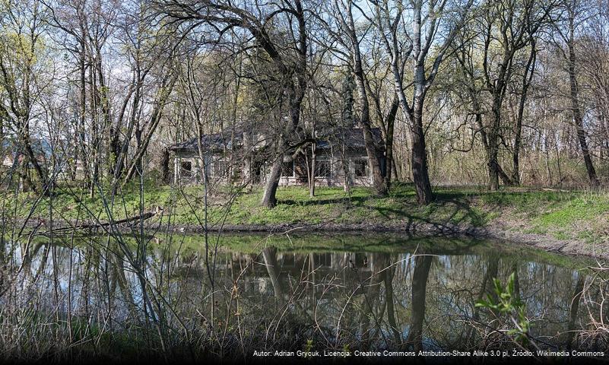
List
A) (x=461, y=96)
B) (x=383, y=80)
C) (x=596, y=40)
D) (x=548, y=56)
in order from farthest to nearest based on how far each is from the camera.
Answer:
(x=383, y=80) → (x=548, y=56) → (x=461, y=96) → (x=596, y=40)

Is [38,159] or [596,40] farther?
[596,40]

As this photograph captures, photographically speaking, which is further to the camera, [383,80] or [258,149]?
[383,80]

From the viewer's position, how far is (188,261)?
11.5 m

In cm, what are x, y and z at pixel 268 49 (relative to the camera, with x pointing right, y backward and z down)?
(-137, -1816, -509)

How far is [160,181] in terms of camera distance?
20.4ft

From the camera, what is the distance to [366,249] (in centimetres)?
1533

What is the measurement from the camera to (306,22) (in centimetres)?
1955

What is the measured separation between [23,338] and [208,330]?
1.83 metres

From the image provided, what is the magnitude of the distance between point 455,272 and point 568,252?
4.68 meters

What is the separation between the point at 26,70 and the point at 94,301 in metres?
4.82

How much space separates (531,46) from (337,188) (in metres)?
12.2

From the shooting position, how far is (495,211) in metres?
19.1

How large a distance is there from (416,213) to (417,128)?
355cm

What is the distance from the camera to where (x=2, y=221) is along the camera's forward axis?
5.00m

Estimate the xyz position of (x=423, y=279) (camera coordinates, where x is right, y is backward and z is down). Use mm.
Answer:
(2670, -10594, 2168)

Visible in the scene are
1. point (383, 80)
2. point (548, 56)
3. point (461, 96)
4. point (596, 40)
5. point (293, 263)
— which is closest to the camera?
point (293, 263)

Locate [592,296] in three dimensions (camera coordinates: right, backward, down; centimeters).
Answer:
(501, -823, 199)

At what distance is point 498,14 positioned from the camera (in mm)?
20297

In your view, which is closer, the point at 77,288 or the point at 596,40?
the point at 77,288

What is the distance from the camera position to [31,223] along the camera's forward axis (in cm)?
1648

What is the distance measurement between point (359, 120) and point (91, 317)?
19184 mm

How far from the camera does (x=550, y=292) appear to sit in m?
9.12
